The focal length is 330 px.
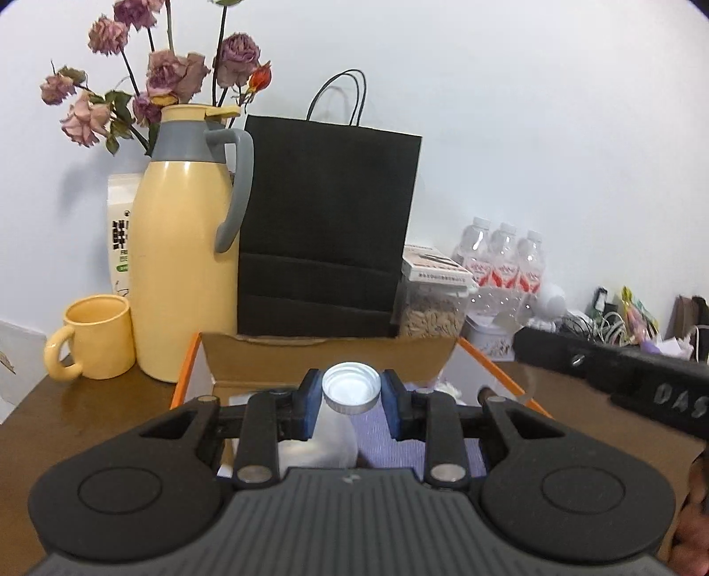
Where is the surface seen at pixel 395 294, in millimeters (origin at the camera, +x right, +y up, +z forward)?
(68, 2, 527)

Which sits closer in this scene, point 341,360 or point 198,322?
point 198,322

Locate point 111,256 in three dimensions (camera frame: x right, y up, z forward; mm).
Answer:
(-330, 54, 361)

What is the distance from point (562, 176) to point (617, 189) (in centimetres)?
20.1

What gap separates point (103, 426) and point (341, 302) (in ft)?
1.188

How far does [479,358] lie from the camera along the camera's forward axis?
0.381 metres

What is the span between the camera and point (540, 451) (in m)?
0.061

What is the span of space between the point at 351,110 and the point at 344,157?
145mm

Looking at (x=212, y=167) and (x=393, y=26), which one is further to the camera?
(x=393, y=26)

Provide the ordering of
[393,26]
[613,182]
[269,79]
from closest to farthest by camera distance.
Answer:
[269,79] < [393,26] < [613,182]

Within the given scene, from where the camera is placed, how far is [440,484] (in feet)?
0.187

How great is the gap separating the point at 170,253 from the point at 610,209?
881 millimetres

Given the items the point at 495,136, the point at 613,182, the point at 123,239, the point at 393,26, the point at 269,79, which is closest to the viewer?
the point at 269,79

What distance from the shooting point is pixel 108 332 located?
0.994ft

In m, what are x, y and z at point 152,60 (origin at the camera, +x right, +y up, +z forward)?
(-0.235, 0.275, 0.258)

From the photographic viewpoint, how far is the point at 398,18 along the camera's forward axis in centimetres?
44.3

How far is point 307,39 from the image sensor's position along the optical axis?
447 millimetres

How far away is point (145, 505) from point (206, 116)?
0.348 meters

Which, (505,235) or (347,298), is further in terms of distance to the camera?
(505,235)

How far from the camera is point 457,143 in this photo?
53.7cm

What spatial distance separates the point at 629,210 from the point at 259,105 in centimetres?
88.4

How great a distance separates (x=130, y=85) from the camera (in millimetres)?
421

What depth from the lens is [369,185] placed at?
441 millimetres
